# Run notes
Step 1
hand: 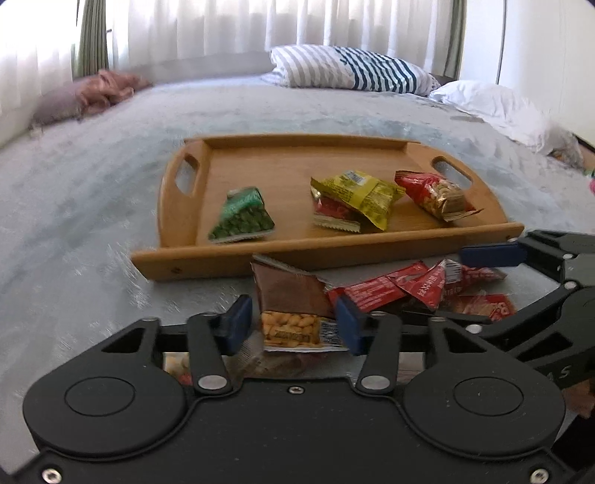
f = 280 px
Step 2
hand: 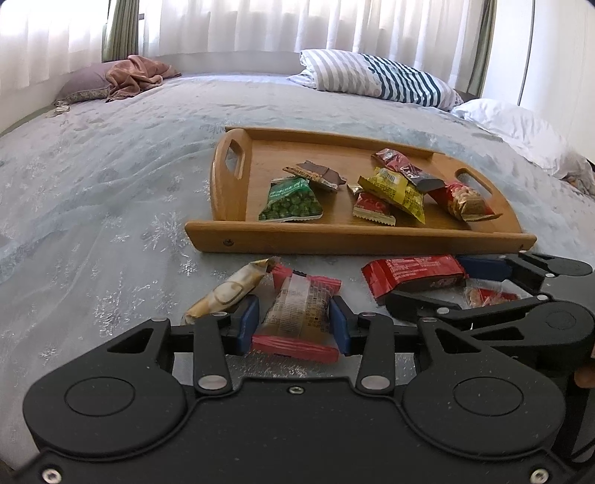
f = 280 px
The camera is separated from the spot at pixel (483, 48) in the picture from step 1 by one hundred eight centimetres.
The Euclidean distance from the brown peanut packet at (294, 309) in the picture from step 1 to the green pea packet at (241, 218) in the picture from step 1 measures nine centimetres.
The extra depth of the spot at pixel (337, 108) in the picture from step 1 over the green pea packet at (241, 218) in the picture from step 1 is fifty-two centimetres.
